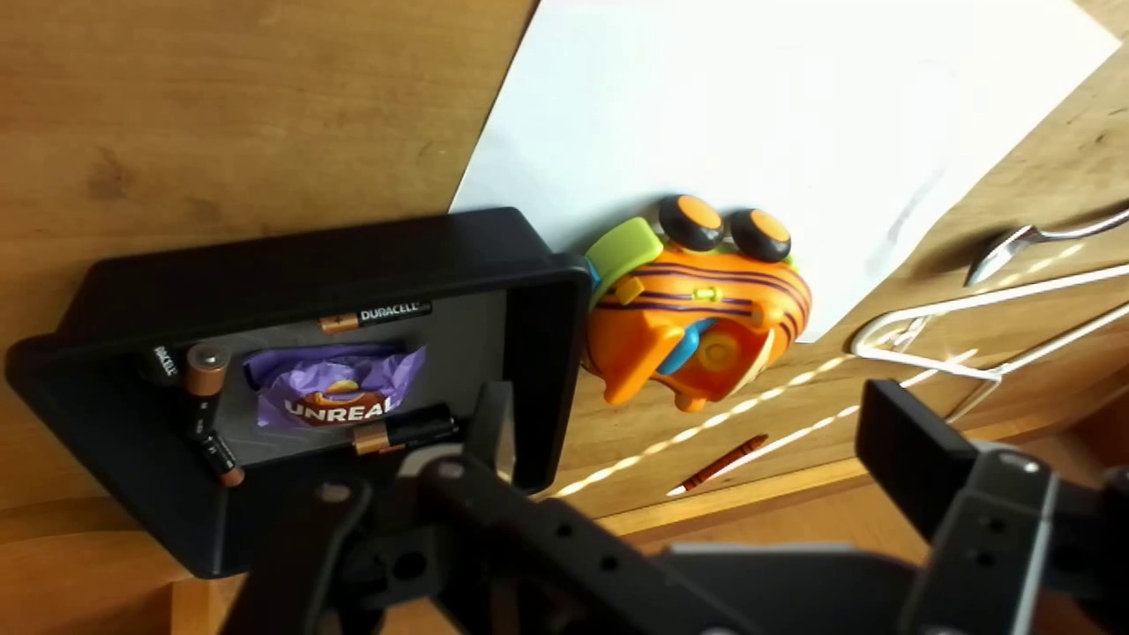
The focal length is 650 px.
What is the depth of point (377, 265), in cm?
21.8
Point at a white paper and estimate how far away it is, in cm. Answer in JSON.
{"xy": [829, 111], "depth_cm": 27.0}
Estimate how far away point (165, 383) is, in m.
0.248
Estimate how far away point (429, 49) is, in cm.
19.9
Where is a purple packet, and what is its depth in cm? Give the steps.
Position in the image: (331, 384)
Edges: (333, 345), (339, 424)
Apparent size = √((339 − 333)² + (424 − 345)²) = 79 px
Physical size ≈ 3.3 cm
Distance = focal length × physical size / apparent size = 650 × 3.3 / 79 = 27.2 cm
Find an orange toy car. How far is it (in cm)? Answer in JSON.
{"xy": [699, 307], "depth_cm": 26.3}
